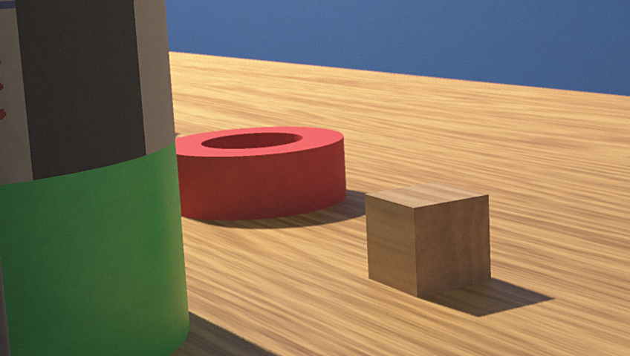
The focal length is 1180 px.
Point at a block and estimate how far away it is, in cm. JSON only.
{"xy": [428, 238], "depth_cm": 25.7}
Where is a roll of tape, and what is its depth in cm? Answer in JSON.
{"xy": [260, 172], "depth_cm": 34.2}
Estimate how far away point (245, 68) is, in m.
0.820
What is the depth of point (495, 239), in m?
0.305
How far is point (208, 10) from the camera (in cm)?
295.0
